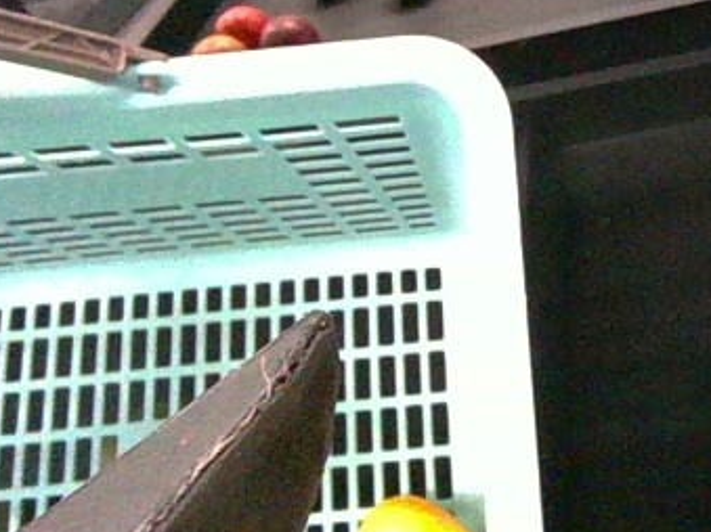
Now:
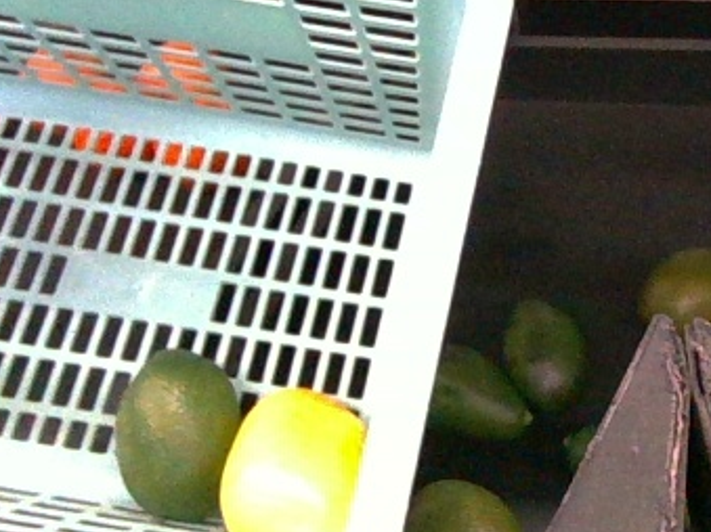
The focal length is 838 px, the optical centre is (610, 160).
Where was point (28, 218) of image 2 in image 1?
[64, 407]
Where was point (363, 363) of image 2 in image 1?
[444, 461]
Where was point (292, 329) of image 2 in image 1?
[363, 448]
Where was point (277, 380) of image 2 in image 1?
[363, 502]
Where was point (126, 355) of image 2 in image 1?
hidden
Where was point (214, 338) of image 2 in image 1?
hidden
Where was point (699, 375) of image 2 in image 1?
on the gripper
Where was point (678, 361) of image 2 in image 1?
on the gripper
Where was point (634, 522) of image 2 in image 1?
on the gripper
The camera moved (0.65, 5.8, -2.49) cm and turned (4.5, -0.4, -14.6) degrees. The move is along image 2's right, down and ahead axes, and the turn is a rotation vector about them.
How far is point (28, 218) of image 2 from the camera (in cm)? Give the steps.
In image 1: (64, 407)
Lens distortion: too large to triangulate
Depth by eye ≈ 48.4 cm
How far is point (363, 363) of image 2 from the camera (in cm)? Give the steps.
In image 1: (444, 461)
Lens distortion: small
Corrected for the turn = (444, 461) rotated by (-4.5, 0.4, 14.6) degrees = (364, 483)
Parallax in y = 483 − 363 = 120 px
Pixels from centre = 483 − 160 = 323 px
Depth = (focal length × move down − pixels from centre × move ahead) ÷ parallax = (838 × 5.8 − 323 × (-2.49)) ÷ 120 = (4860.4 − (-804.27)) ÷ 120 = 5664.67 ÷ 120 = 47.2 cm
